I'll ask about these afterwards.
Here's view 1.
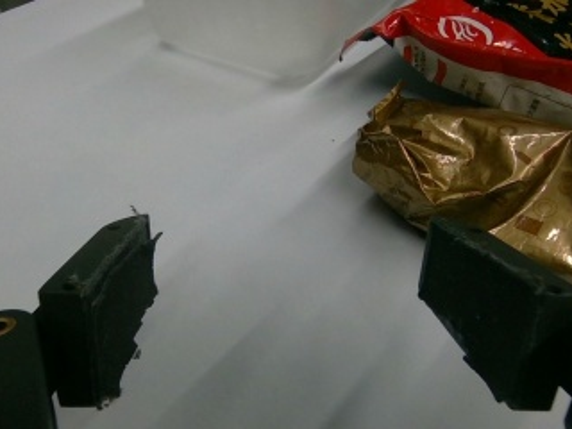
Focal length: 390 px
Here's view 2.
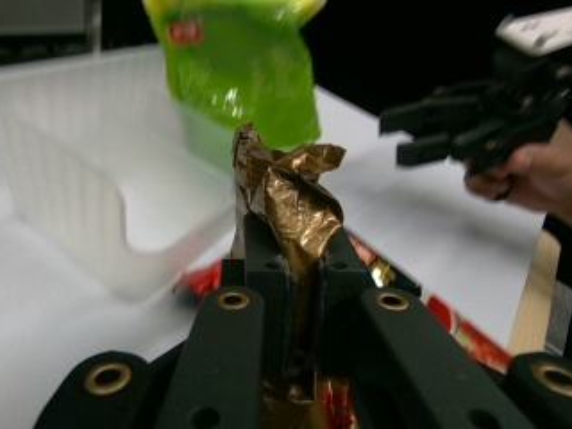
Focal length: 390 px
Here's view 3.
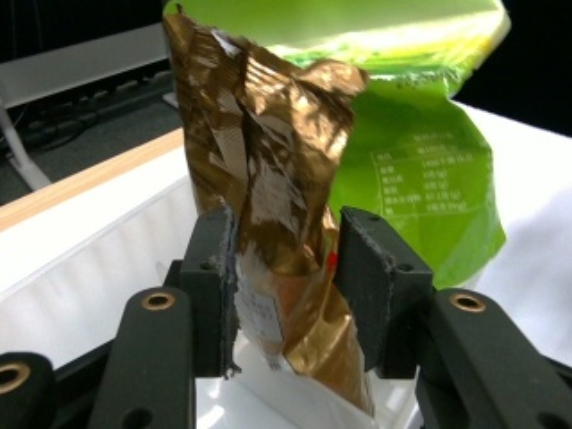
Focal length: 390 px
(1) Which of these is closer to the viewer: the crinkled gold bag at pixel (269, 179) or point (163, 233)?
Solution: the crinkled gold bag at pixel (269, 179)
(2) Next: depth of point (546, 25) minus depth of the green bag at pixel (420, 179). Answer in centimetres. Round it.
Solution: 90 cm
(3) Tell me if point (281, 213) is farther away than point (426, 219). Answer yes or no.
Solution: no
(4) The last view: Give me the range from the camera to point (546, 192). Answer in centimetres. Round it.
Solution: 35 cm
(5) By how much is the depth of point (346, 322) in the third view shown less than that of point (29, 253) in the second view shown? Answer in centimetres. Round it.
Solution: 11 cm
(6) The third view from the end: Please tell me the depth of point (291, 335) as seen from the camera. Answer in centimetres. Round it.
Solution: 13 cm
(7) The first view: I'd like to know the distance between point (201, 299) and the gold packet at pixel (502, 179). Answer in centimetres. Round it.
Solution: 11 cm
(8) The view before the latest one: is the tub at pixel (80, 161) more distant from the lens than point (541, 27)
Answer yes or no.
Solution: no
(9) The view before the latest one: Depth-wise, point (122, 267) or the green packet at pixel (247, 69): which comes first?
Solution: point (122, 267)
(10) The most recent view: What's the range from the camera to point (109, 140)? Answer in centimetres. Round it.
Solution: 160 cm
